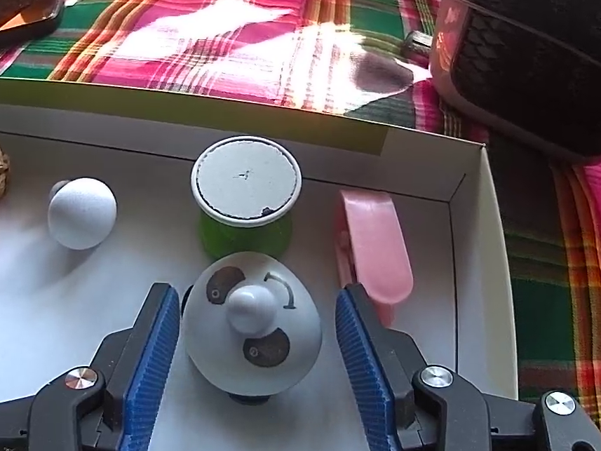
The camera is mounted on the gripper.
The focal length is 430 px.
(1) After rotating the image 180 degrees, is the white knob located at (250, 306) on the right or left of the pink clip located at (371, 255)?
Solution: right
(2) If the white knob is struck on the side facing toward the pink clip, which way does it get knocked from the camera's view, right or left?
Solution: left
